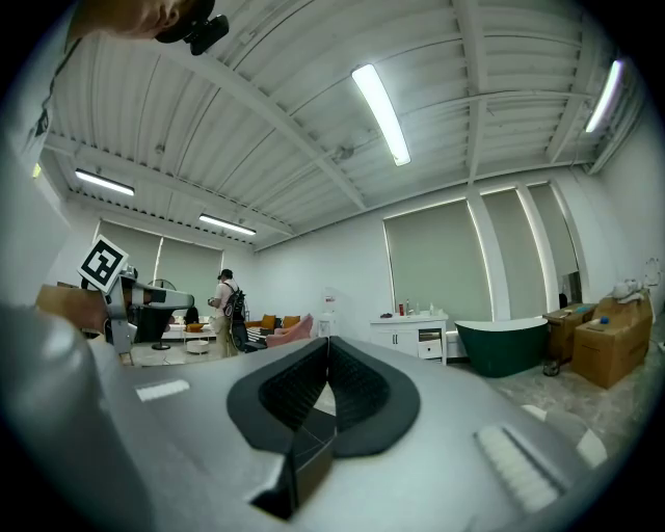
[request] The spot at pixel 464,285 — depth? Measure in m. Answer in a sentence.
[reply] The spot at pixel 464,285 sits about 1.91 m away.
[request] The spot at pixel 260,144 — depth? Measure in m. Answer in a sentence.
[reply] The spot at pixel 260,144 sits about 1.54 m away.
[request] The spot at pixel 311,154 — depth? Measure in m. Answer in a sentence.
[reply] The spot at pixel 311,154 sits about 1.59 m away.
[request] The spot at pixel 248,288 — depth? Measure in m. Answer in a sentence.
[reply] The spot at pixel 248,288 sits about 4.44 m away.
